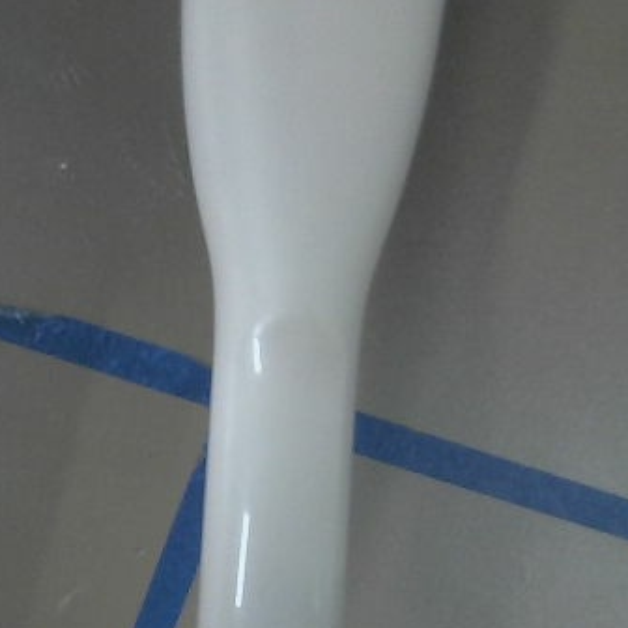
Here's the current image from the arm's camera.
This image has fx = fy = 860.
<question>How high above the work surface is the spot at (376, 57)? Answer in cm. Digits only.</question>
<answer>5.8</answer>
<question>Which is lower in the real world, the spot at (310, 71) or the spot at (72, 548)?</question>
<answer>spot at (72, 548)</answer>
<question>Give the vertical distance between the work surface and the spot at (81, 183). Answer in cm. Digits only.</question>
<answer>0.0</answer>
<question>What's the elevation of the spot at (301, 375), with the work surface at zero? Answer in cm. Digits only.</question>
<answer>6.6</answer>
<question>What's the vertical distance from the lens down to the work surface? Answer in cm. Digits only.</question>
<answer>18.7</answer>
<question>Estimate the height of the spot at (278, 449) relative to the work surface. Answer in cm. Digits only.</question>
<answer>6.9</answer>
